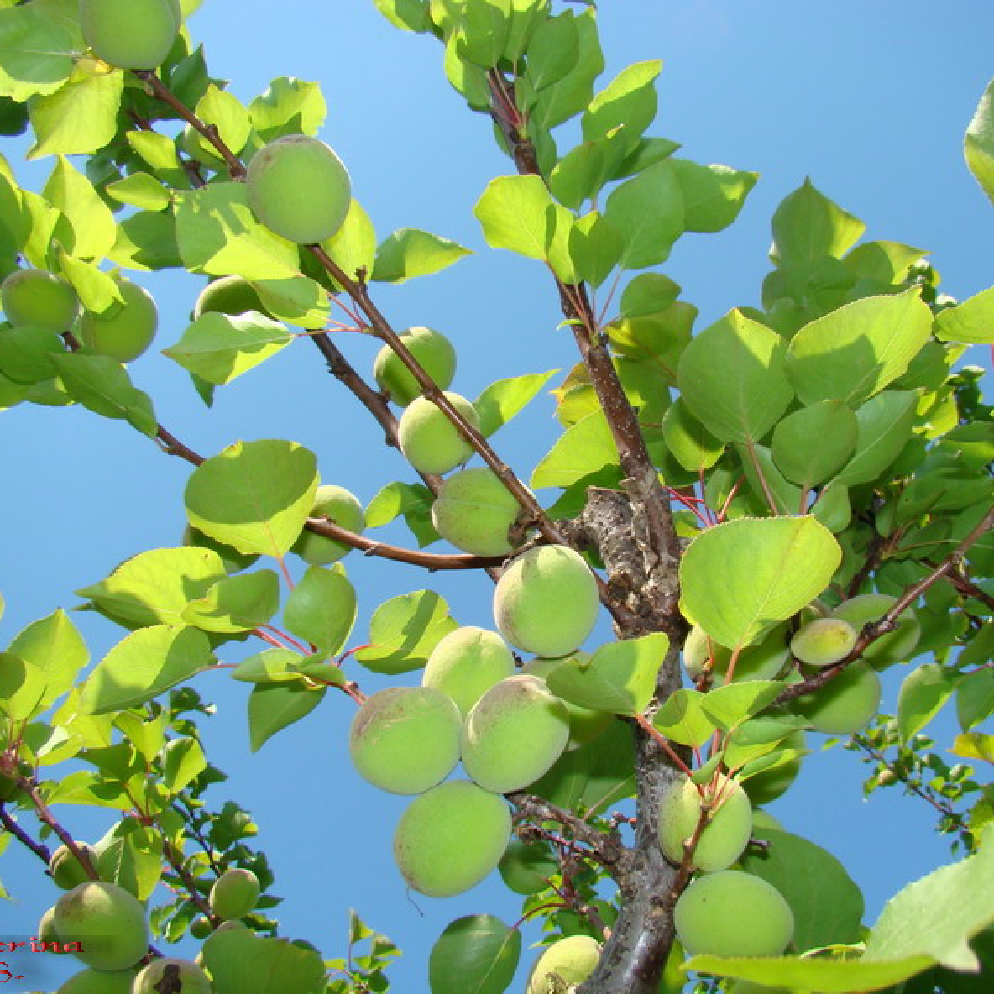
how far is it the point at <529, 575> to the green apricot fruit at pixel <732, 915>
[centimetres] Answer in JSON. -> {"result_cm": 12.8}
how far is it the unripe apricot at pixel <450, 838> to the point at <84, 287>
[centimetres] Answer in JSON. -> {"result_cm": 26.4}
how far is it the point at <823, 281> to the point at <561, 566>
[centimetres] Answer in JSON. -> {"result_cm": 19.7}
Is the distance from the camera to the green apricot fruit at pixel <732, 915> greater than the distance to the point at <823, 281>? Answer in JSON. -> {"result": false}
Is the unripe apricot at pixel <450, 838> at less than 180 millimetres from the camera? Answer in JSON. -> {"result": false}
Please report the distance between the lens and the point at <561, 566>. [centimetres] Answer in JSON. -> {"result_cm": 38.3}
